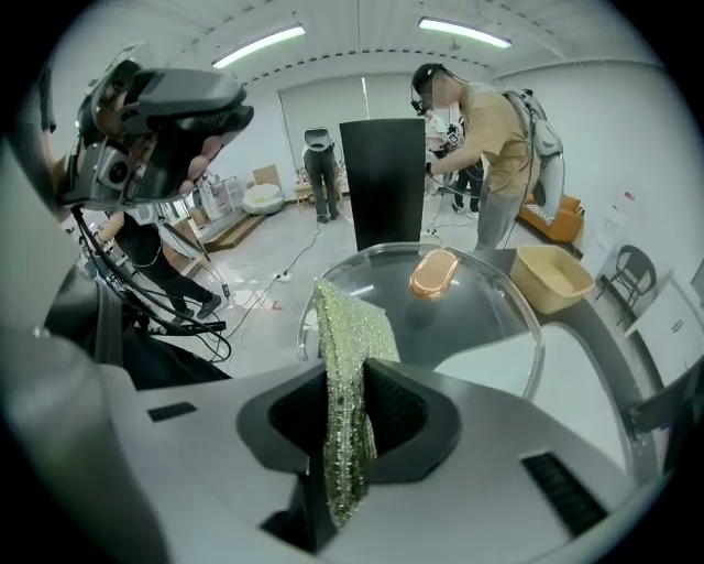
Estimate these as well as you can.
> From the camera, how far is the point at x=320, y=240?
208.8 cm
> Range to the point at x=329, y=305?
10.3 cm
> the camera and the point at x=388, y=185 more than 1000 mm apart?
no
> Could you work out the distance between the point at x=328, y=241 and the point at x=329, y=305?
201.3 cm
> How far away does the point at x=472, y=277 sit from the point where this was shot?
23.4 cm
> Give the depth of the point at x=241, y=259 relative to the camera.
198.2 cm
